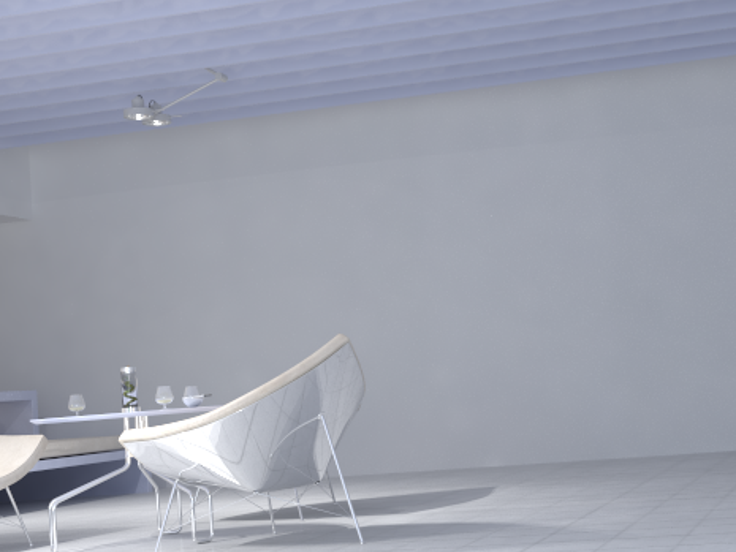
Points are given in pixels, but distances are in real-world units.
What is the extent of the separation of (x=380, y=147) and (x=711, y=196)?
7.55 ft

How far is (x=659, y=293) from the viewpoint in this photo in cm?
899

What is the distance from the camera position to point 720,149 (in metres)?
8.91

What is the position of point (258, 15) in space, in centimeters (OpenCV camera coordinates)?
(-55, -132, 725)

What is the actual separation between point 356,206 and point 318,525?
13.5 feet

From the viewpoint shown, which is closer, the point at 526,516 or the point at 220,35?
the point at 526,516

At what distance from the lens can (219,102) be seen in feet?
30.4

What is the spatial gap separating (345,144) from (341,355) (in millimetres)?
4831

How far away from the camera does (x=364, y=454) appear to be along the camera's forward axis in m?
9.62

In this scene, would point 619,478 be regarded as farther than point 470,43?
No

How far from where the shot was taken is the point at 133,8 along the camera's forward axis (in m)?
7.09

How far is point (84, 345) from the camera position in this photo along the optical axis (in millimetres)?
10396

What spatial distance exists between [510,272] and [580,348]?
2.28ft

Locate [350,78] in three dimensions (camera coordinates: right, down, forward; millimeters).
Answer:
(-99, -1198, 8588)

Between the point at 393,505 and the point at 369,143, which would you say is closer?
the point at 393,505

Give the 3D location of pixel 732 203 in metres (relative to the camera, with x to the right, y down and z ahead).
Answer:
(2.34, -0.47, 8.86)

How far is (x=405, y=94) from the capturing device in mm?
9193

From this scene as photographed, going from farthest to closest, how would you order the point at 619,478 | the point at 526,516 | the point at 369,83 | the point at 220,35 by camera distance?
1. the point at 369,83
2. the point at 220,35
3. the point at 619,478
4. the point at 526,516

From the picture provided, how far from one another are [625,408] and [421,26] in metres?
2.94

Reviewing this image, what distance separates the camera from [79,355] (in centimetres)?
1040

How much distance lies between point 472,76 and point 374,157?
104cm

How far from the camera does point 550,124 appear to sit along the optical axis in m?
9.31

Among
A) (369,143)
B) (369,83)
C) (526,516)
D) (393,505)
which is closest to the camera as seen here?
(526,516)
